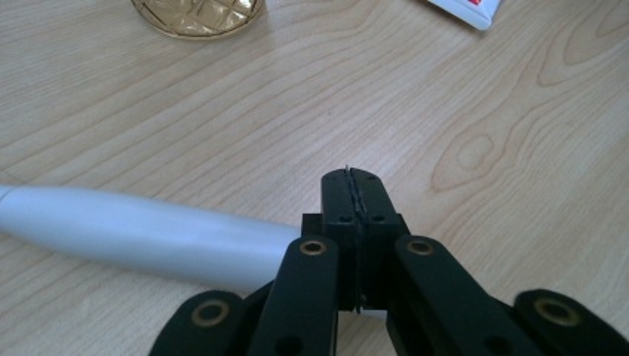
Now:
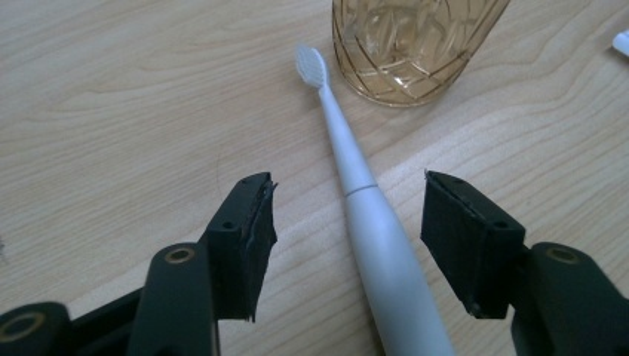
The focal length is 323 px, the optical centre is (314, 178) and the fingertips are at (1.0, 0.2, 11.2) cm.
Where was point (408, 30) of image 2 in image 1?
out of view
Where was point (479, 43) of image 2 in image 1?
out of view
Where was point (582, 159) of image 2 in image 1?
[378, 73]
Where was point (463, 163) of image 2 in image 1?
[267, 84]
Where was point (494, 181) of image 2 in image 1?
[297, 97]
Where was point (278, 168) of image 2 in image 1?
[61, 105]
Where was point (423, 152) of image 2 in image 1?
[226, 78]
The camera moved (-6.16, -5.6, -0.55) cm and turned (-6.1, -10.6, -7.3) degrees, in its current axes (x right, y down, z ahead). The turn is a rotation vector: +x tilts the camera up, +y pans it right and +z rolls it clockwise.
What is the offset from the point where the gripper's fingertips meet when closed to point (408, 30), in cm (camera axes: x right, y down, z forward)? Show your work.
Same point in image 1: out of view, so can't triangulate
Estimated depth ≈ 12.7 cm
Right of the camera = (x - centre x) · depth / focal length = (408 - 314) · 12.7 / 323 = 3.7 cm
Down from the camera = (y - centre y) · depth / focal length = (30 - 178) · 12.7 / 323 = -5.8 cm
Offset = (right, down, depth) - fingertips = (3.7, -5.8, 12.7) - (1.0, 0.2, 11.2) = (2.7, -6.0, 1.5) cm
Between the fingers? no
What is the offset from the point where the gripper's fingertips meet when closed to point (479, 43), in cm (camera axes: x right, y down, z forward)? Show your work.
Same point in image 1: out of view, so can't triangulate
Estimated depth ≈ 13.6 cm
Right of the camera = (x - centre x) · depth / focal length = (479 - 314) · 13.6 / 323 = 6.9 cm
Down from the camera = (y - centre y) · depth / focal length = (43 - 178) · 13.6 / 323 = -5.7 cm
Offset = (right, down, depth) - fingertips = (6.9, -5.7, 13.6) - (1.0, 0.2, 11.2) = (5.9, -5.9, 2.4) cm
Between the fingers? no
